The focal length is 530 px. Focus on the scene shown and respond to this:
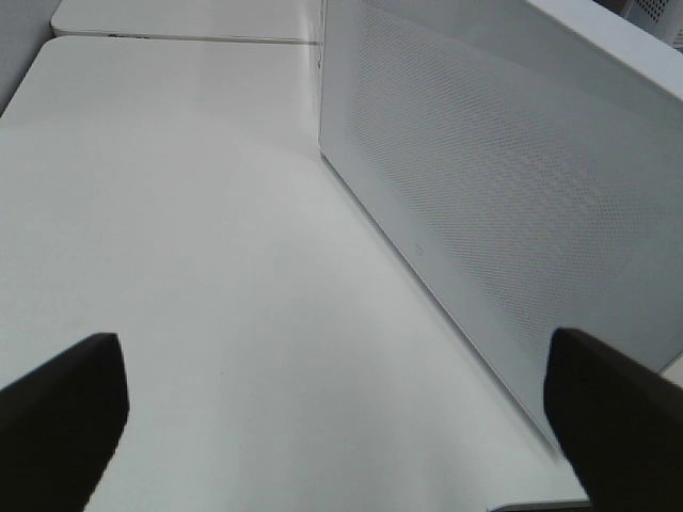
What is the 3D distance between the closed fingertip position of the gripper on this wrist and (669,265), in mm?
187

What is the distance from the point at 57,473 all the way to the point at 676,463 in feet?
0.333

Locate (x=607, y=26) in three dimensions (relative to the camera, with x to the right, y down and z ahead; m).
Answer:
(0.123, -0.094, 0.243)

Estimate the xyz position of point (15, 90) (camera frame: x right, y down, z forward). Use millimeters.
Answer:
(-371, -163, 608)

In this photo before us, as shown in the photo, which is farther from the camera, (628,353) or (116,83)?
(116,83)

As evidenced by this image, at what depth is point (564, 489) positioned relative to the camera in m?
0.338

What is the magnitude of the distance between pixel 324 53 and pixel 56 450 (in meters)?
0.418

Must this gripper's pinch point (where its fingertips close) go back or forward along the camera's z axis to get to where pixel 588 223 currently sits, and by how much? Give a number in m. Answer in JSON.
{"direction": "forward", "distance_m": 0.148}

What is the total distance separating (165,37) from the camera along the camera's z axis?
68.4cm

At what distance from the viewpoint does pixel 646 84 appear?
0.217 m

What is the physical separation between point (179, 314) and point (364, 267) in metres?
0.154

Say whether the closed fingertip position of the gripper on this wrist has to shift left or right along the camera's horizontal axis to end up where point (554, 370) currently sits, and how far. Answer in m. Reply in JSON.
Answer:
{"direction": "right", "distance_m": 0.048}

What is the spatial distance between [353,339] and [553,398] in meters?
0.290

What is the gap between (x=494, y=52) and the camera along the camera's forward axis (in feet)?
0.938

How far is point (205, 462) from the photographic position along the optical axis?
34.0 cm

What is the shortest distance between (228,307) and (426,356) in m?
0.158

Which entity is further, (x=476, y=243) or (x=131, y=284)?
(x=131, y=284)

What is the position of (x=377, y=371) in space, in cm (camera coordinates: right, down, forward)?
(2.8, 10.2, 38.6)

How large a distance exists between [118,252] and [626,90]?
39.1 centimetres

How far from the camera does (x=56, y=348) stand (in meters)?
0.389

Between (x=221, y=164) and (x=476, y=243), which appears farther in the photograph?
(x=221, y=164)

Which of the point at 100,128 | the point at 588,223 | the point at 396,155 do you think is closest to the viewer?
the point at 588,223

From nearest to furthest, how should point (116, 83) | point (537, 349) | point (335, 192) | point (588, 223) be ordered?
point (588, 223) → point (537, 349) → point (335, 192) → point (116, 83)

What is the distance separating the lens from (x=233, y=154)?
0.540 m

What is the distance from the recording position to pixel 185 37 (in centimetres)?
68.5

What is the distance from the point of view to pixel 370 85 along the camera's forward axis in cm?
41.3

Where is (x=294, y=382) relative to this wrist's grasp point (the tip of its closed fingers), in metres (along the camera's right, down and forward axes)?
(-0.032, 0.076, 0.258)
